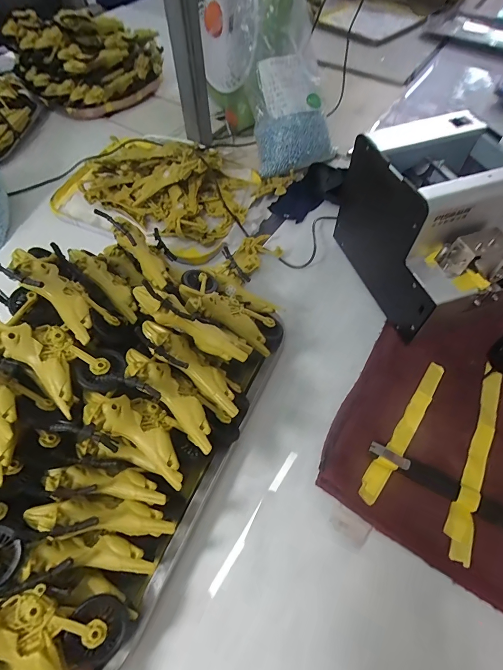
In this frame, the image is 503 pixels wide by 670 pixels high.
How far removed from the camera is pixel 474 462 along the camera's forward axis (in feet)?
1.038

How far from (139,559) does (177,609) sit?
0.197ft

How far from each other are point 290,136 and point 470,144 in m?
0.242

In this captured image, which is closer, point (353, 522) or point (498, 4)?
point (353, 522)

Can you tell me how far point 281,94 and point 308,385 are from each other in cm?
41.1

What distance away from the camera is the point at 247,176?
522 mm

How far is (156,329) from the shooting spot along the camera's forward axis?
28.8 cm

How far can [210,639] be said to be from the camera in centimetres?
26.3

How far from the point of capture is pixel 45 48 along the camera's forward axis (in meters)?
0.568

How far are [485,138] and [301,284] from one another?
0.765 feet

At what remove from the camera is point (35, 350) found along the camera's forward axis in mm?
261

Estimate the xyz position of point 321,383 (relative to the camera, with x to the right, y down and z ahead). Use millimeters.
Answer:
(73, 51, 359)

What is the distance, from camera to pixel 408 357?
37.1cm

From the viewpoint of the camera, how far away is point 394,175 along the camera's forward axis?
31.8 cm

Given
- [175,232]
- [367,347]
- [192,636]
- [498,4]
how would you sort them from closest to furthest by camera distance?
1. [192,636]
2. [367,347]
3. [175,232]
4. [498,4]

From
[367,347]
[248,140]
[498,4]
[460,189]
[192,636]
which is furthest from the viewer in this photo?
[498,4]

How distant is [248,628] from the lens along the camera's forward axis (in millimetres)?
270

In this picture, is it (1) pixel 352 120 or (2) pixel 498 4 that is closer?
(1) pixel 352 120

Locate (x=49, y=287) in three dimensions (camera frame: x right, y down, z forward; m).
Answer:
(-0.159, -0.038, 0.272)

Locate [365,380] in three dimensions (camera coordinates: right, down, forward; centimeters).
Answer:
(11.9, 4.7, 35.8)

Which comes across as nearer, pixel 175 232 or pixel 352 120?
pixel 175 232

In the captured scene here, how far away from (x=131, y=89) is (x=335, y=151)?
383 mm

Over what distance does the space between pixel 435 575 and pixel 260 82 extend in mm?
599
